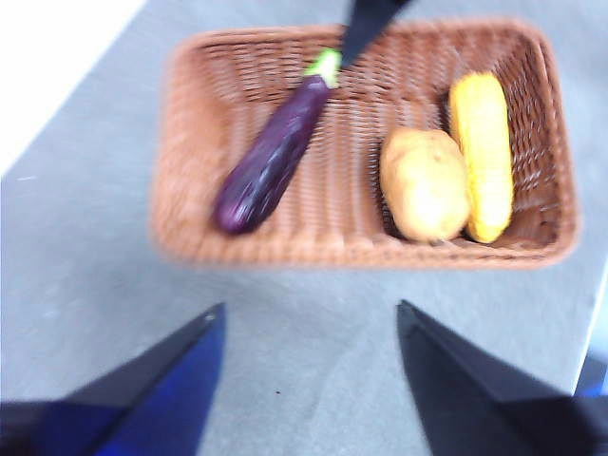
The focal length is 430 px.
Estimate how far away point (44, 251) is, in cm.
57.3
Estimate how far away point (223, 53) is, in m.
0.39
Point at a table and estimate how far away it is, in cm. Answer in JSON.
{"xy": [86, 286], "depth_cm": 53.7}
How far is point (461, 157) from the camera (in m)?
0.34
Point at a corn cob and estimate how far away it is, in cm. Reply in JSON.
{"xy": [482, 153], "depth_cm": 34.3}
